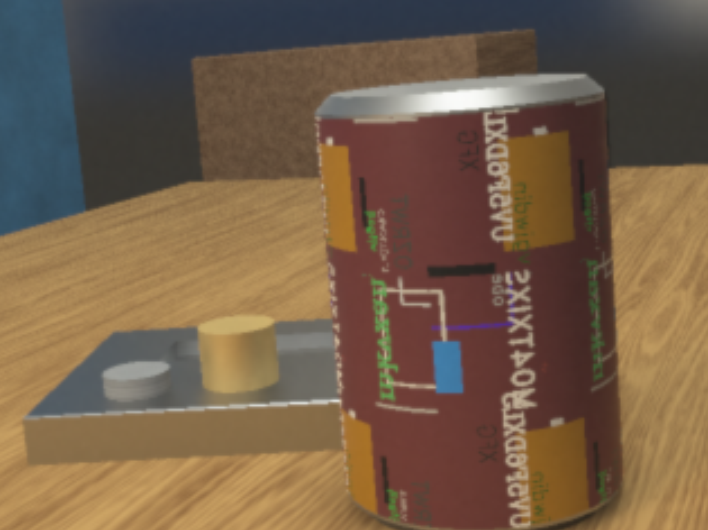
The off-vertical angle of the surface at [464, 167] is 0 degrees.
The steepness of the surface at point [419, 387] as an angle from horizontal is 90 degrees.
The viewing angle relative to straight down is 79 degrees.
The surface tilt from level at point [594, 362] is 90 degrees.
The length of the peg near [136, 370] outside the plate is 0.3 inches.
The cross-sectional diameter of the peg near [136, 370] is 0.9 inches.
